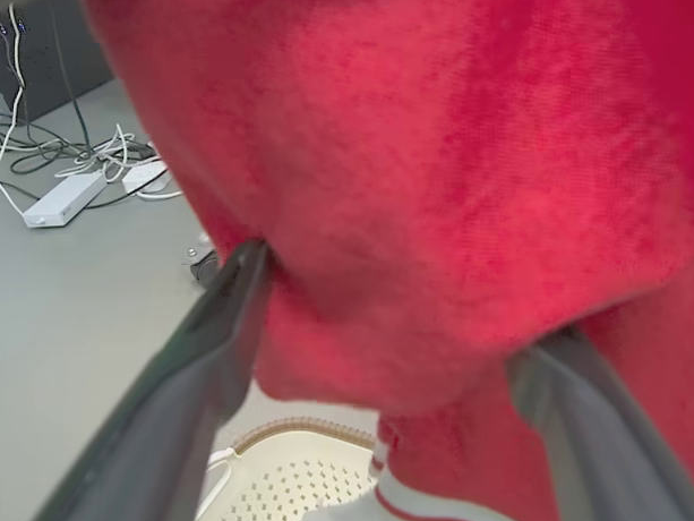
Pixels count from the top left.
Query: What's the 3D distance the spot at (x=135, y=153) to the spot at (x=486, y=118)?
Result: approx 148.3 cm
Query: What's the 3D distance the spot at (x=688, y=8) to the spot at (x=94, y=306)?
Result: approx 103.8 cm
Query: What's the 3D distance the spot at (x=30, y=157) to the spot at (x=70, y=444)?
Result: approx 112.8 cm
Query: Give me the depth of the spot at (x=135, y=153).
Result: Looks like 141.9 cm.
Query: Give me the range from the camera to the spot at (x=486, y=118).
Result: The camera is 6.8 cm from the spot at (x=486, y=118).
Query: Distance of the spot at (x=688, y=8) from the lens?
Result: Estimated at 5.7 cm.
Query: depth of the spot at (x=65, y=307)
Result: I'd estimate 98.6 cm.
